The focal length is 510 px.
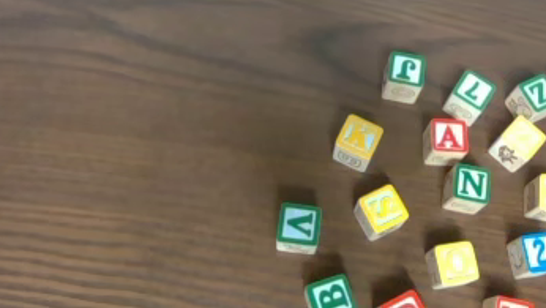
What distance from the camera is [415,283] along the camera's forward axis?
0.39 m

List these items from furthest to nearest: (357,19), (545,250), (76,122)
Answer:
(357,19), (76,122), (545,250)

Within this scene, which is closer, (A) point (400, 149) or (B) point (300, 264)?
(B) point (300, 264)

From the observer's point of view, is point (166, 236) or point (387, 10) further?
point (387, 10)

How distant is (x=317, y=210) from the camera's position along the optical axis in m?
0.38

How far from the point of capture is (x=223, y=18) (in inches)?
18.93

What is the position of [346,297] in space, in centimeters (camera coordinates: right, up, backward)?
(5.2, -10.2, -35.5)

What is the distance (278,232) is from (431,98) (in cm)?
18.8

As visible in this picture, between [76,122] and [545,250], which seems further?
[76,122]

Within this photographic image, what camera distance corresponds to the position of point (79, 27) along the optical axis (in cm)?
47.8

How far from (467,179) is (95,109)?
305 millimetres

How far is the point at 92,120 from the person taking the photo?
0.44 metres

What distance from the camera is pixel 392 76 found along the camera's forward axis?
0.42 meters

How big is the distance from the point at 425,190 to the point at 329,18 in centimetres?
18.2

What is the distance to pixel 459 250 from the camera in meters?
0.36

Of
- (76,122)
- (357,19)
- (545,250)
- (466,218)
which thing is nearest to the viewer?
(545,250)

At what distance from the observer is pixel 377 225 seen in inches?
14.75

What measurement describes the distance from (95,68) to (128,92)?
35 millimetres

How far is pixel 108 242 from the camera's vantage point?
1.329 ft

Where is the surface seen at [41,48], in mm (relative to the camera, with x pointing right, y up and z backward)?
(-188, 86, -470)

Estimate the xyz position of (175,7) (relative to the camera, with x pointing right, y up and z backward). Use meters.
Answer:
(-0.082, 0.128, -0.485)

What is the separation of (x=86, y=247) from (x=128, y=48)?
173mm

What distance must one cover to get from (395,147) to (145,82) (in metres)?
0.21
